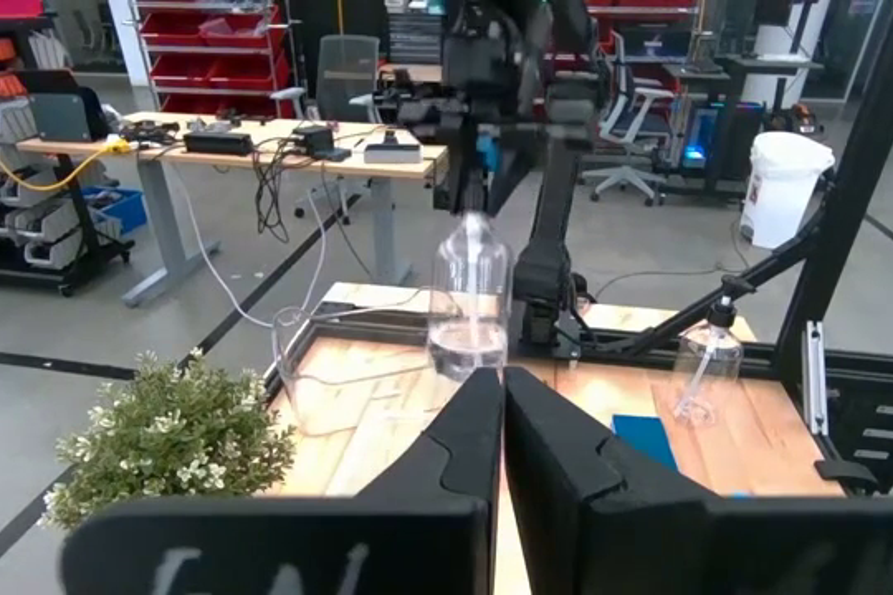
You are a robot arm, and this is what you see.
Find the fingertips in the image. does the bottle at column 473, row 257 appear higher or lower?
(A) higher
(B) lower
A
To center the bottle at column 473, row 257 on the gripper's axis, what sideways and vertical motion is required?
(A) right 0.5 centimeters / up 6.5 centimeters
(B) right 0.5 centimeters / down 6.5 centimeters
B
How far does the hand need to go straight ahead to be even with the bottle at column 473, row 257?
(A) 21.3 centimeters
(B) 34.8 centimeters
B
